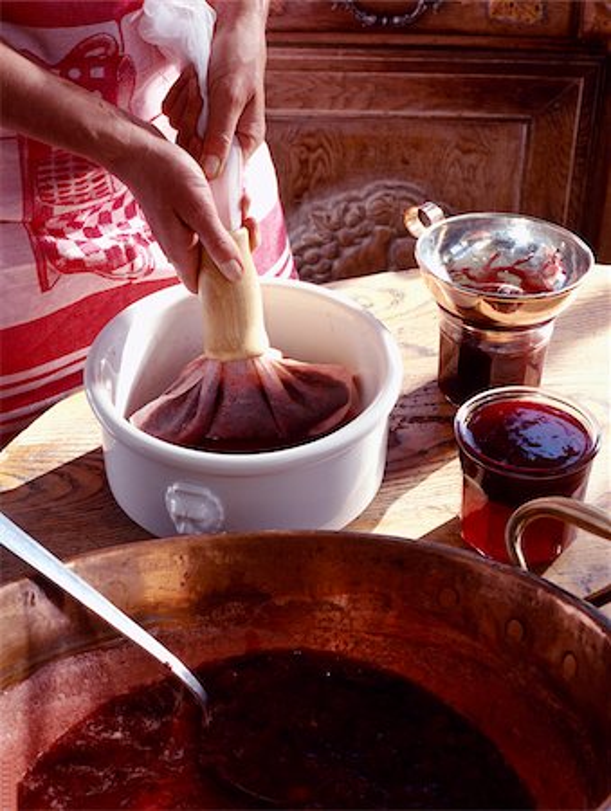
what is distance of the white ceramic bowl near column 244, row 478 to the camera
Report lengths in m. About 1.317 meters.
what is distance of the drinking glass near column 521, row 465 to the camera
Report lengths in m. About 1.359 meters.
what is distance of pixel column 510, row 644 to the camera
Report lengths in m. About 1.189 meters.
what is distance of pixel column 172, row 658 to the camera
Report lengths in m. About 1.208 meters.
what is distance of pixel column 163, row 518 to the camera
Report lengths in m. About 1.372 meters.
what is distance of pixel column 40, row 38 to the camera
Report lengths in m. About 1.524 meters.
